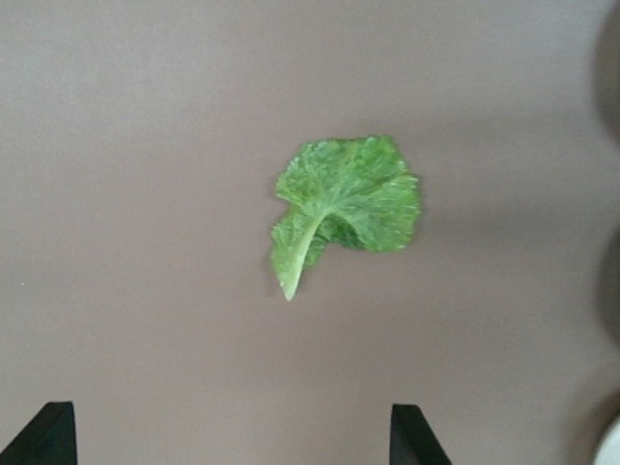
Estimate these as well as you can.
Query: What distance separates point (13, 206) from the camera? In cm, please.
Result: 50.9 centimetres
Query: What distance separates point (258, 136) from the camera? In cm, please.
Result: 50.1 centimetres
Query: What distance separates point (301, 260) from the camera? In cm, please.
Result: 50.9 centimetres
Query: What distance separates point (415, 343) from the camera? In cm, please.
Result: 56.3 centimetres
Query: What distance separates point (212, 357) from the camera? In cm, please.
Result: 56.0 centimetres
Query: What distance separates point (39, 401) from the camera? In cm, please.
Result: 56.8 centimetres
